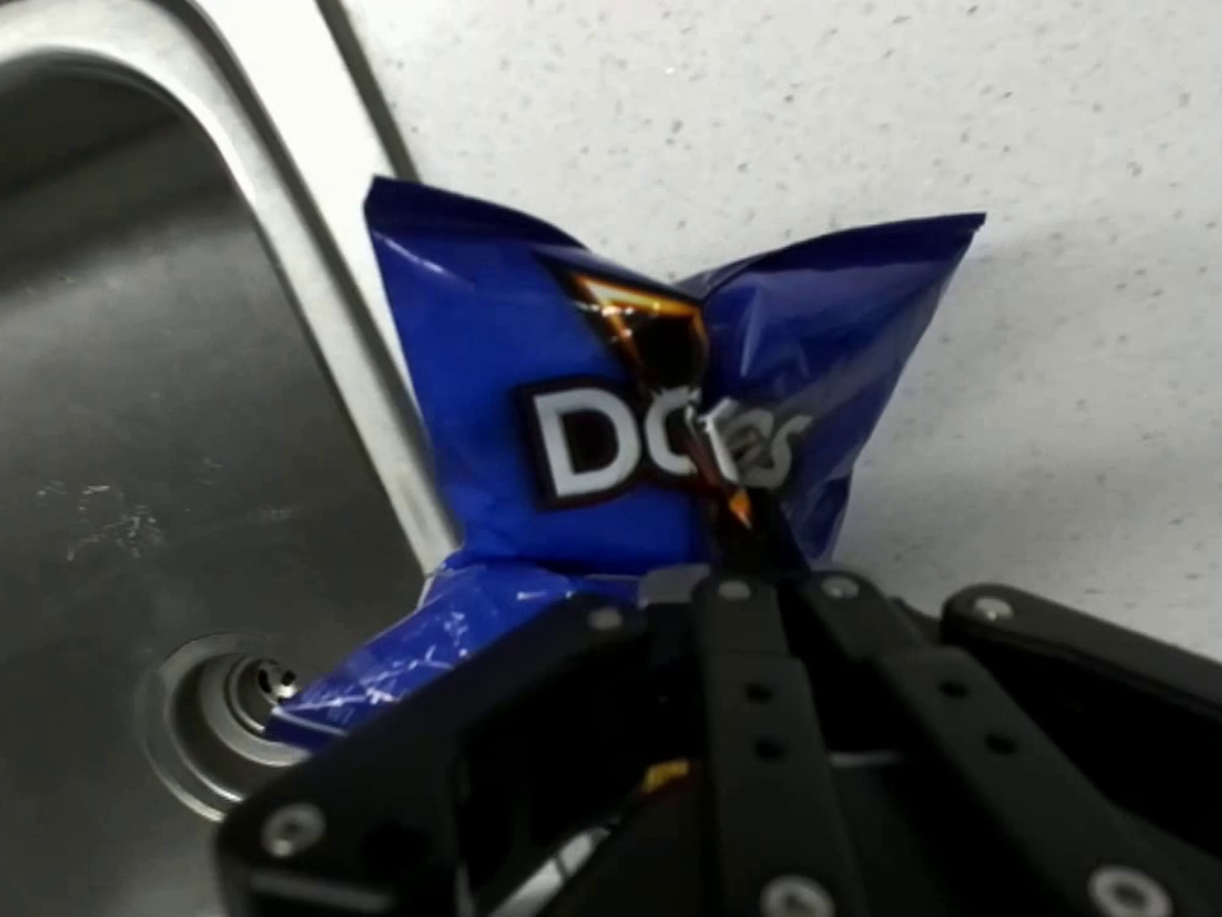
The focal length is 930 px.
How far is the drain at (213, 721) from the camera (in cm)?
52.3
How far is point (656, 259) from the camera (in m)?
0.270
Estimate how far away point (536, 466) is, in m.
0.159
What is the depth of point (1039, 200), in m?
0.257
